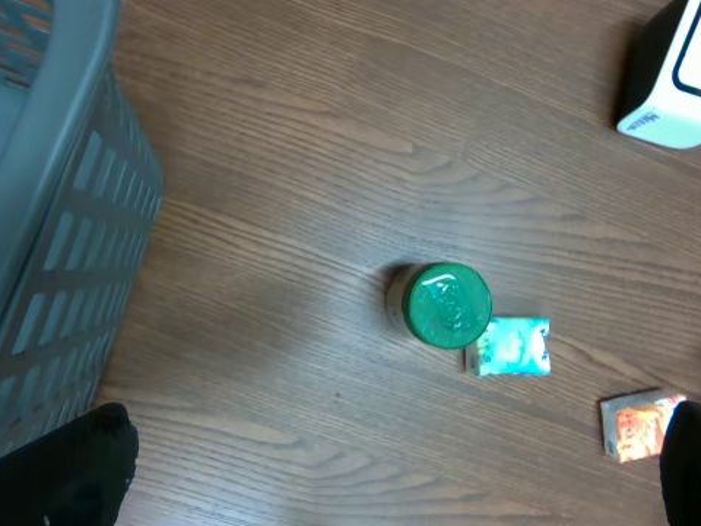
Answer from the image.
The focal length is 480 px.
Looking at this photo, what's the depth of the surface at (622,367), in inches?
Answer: 18 inches.
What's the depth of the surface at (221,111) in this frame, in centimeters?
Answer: 42 centimeters.
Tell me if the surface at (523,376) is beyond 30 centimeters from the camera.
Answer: Yes.
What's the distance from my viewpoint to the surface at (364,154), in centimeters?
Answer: 43 centimeters.
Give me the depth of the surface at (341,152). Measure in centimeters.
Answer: 43 centimeters.
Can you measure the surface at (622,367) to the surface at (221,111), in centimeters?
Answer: 45 centimeters.
